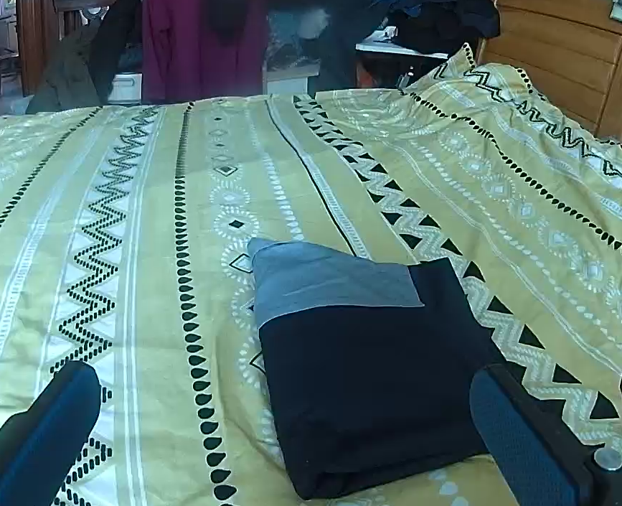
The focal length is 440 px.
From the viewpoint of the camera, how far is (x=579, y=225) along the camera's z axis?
71.8 centimetres

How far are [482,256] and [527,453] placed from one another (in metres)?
0.627

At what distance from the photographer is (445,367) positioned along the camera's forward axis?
0.433 metres

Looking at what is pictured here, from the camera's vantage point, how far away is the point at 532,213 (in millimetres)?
776

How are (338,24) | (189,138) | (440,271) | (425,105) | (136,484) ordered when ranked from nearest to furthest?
(136,484)
(440,271)
(189,138)
(425,105)
(338,24)

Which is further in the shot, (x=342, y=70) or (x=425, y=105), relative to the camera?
(x=342, y=70)

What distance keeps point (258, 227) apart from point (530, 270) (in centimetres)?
44.5

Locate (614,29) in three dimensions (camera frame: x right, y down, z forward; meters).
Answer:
(0.871, -0.619, 0.910)

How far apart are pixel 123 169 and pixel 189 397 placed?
596mm

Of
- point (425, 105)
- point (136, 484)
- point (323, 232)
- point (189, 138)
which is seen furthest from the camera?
point (425, 105)

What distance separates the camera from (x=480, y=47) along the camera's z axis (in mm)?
1451

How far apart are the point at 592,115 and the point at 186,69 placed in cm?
136.5

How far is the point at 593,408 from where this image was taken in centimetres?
40.3

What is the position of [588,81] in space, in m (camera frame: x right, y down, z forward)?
(0.819, -0.491, 1.032)

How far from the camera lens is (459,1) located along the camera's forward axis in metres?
1.409

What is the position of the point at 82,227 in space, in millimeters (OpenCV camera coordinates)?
(-365, -39, 640)

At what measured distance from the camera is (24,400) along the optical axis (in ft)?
1.176

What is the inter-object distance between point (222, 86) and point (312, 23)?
0.437 metres

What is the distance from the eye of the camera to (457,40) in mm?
1437

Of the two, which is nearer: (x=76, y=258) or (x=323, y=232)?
(x=76, y=258)

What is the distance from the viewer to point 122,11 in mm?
1448

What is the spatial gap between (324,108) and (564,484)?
136.5cm

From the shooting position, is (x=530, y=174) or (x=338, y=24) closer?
(x=530, y=174)
